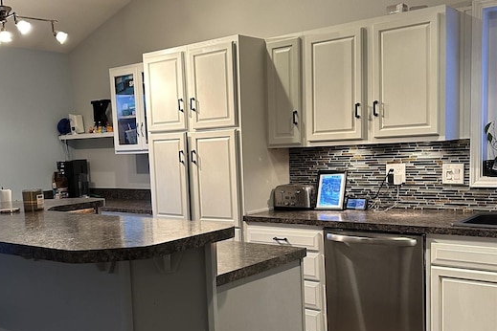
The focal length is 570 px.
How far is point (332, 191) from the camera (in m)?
3.902
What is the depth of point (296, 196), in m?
3.951
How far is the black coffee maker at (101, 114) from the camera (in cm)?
537.9
